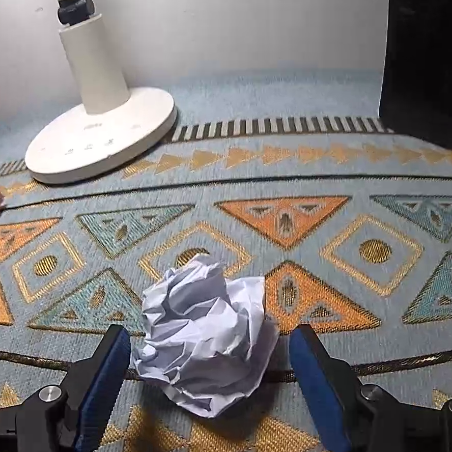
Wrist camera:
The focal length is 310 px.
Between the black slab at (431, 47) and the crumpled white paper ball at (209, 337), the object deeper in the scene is the black slab.
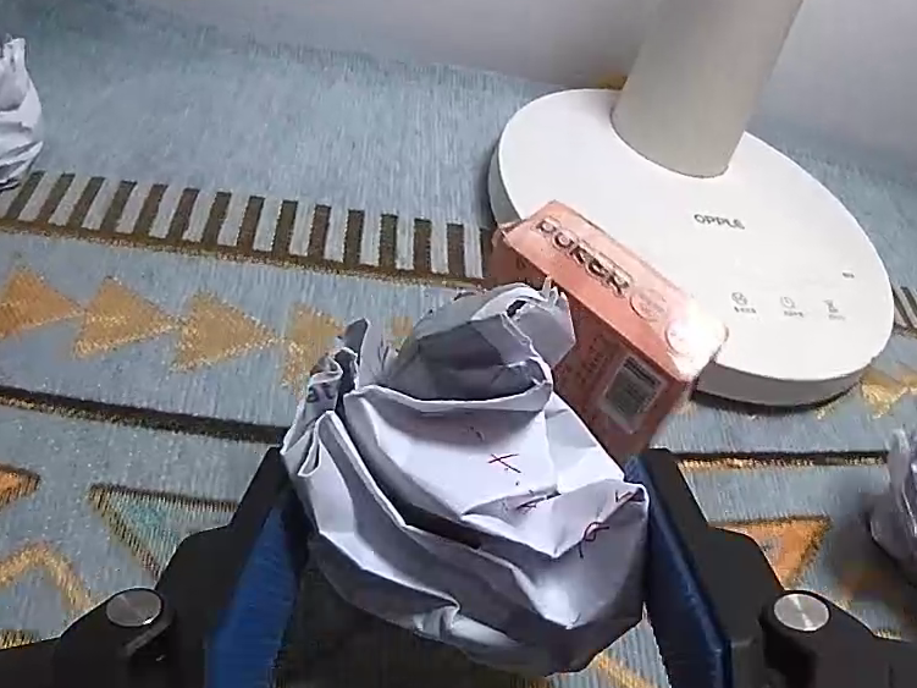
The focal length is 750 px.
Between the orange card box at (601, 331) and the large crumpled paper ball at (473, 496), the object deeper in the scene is the orange card box.
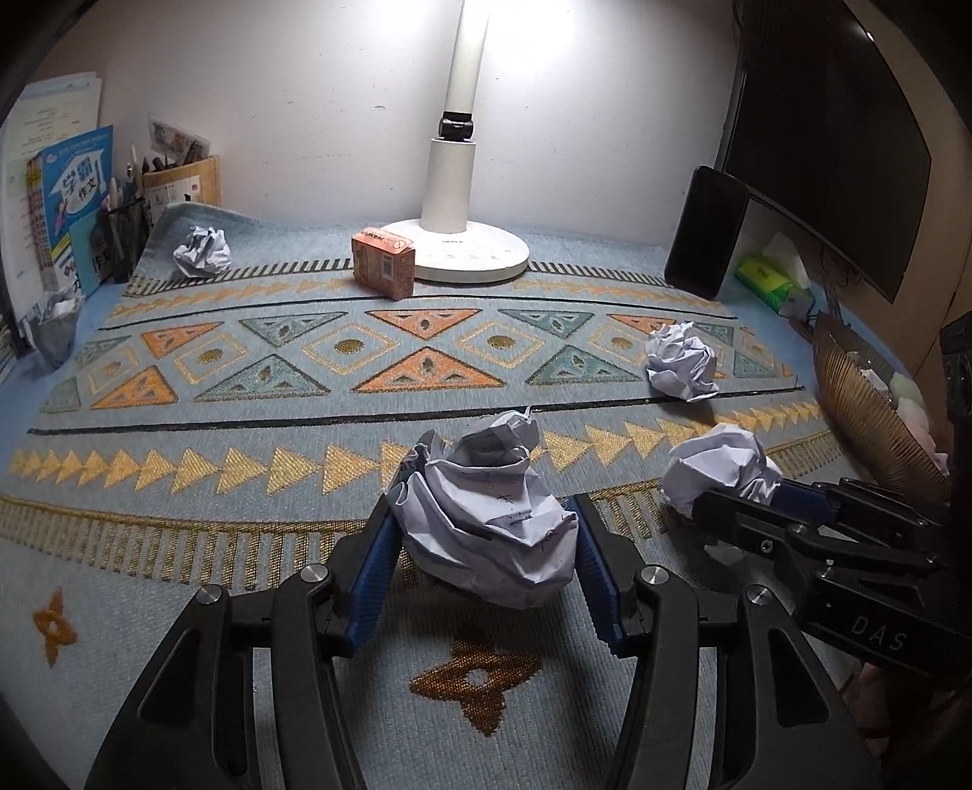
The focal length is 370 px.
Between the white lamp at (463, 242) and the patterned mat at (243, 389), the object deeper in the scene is the white lamp.
